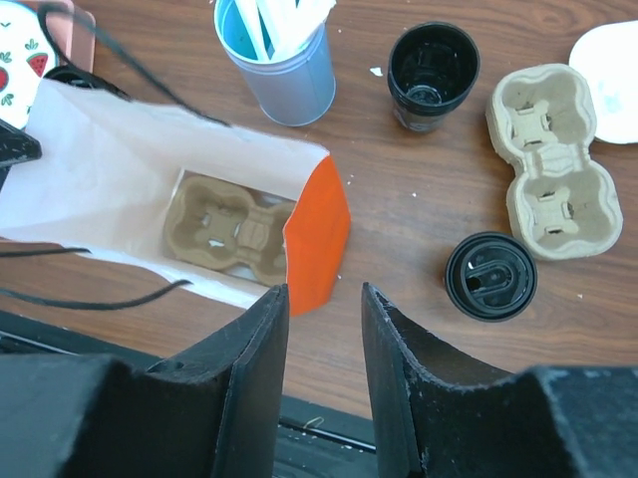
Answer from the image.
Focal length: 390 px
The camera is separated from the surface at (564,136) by 44.7 cm.
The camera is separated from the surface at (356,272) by 49.8 cm.
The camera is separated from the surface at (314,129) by 51.9 cm.
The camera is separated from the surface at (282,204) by 48.3 cm.
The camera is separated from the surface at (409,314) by 48.8 cm.
